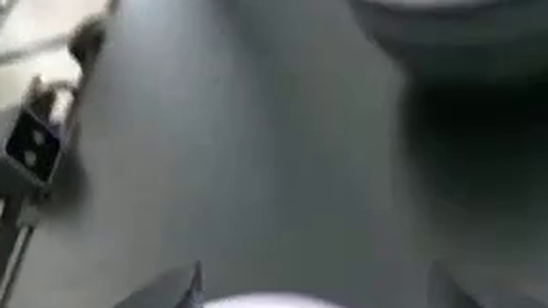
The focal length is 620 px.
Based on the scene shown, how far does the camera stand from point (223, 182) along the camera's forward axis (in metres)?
0.366

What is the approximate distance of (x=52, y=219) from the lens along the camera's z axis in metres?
0.403

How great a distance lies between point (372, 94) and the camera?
0.365 m

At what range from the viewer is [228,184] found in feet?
1.190

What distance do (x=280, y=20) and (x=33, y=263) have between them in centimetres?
23.5

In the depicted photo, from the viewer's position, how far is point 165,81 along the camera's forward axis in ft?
1.491

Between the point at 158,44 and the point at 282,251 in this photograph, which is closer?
the point at 282,251

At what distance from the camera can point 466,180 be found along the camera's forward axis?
0.994 ft

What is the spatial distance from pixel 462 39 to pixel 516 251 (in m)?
0.094

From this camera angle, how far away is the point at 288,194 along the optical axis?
0.341m

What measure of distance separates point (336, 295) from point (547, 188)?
4.22 inches

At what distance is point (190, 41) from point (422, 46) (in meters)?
0.241

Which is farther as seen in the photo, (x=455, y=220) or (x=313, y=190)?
(x=313, y=190)

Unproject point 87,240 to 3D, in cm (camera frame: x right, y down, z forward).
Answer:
(-11.6, 5.3, 37.9)

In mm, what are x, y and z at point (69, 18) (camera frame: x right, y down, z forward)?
(-193, -128, 585)

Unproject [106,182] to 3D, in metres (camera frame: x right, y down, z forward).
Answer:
(-0.111, 0.019, 0.407)

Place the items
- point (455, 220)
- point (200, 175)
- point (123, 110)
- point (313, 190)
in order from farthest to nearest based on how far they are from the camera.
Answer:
point (123, 110)
point (200, 175)
point (313, 190)
point (455, 220)

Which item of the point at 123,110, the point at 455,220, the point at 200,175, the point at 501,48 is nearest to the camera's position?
the point at 501,48

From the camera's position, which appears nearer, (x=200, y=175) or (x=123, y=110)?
(x=200, y=175)

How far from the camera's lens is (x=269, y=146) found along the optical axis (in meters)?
0.370

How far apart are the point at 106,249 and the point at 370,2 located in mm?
210

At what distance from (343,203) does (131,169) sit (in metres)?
0.155

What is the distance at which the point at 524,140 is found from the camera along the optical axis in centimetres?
30.5
